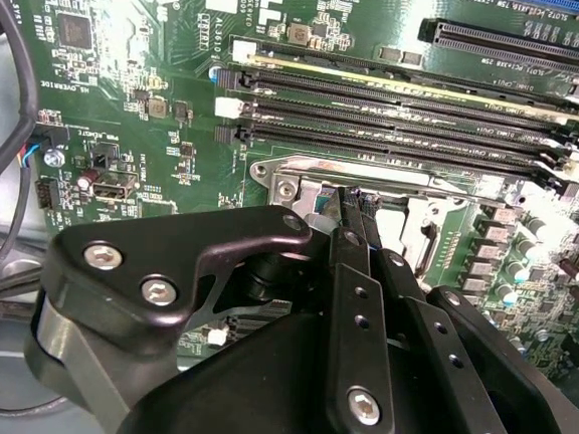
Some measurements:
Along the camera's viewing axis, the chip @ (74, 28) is 146 millimeters out.
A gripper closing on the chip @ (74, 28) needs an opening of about 12 millimeters.
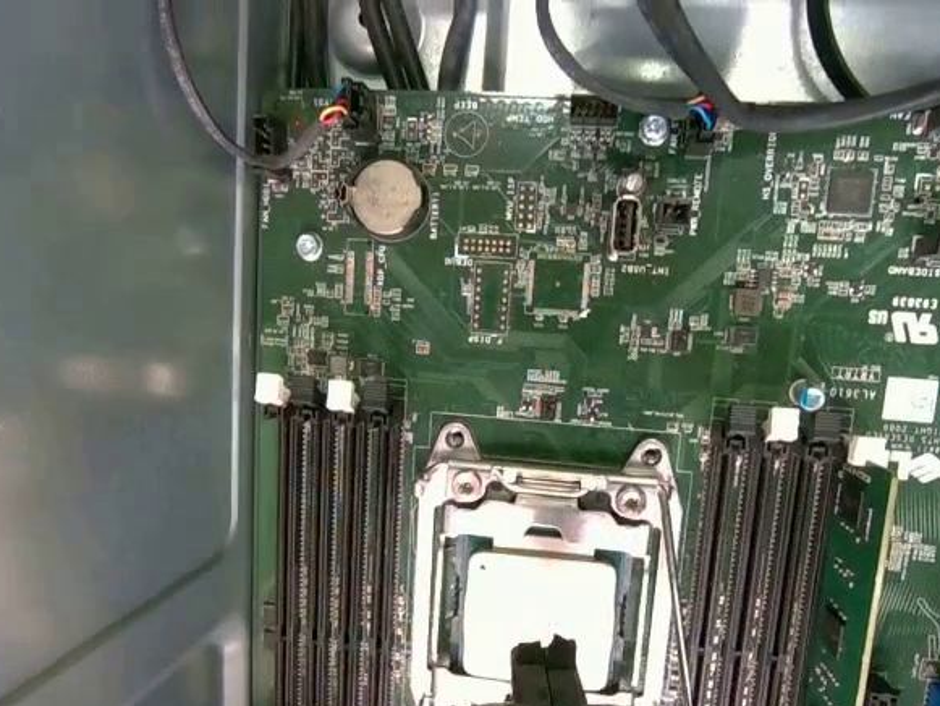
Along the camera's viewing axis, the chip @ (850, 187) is 165 millimeters out.
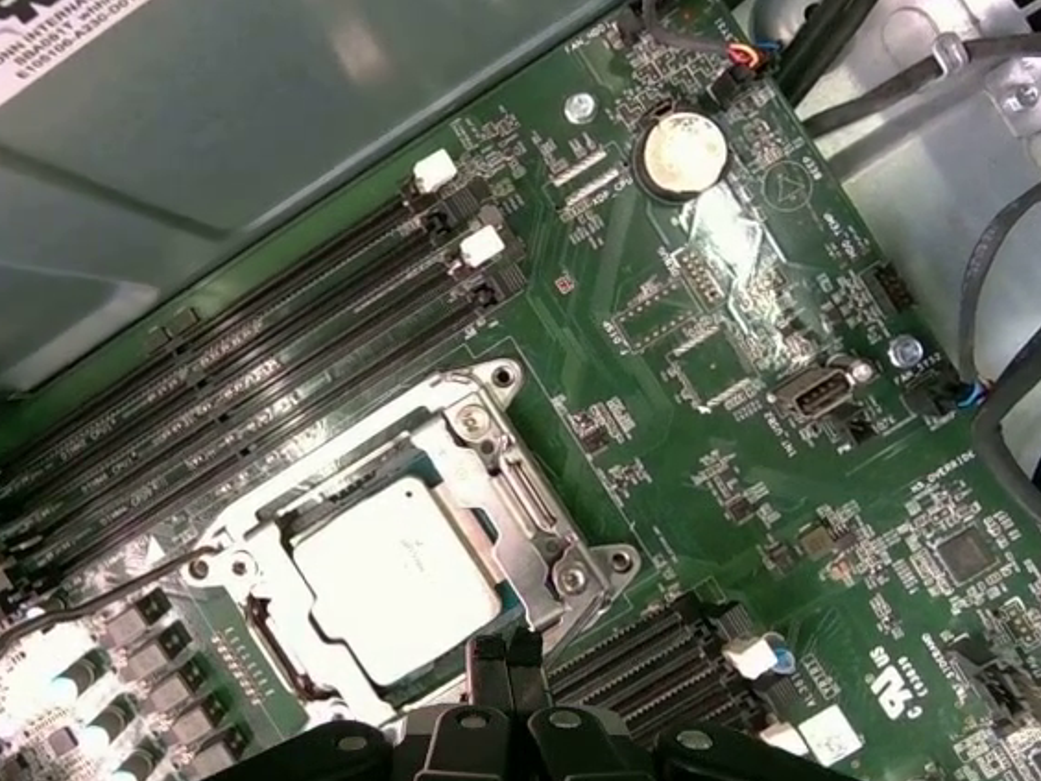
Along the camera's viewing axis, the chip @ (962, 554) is 181 millimeters out.
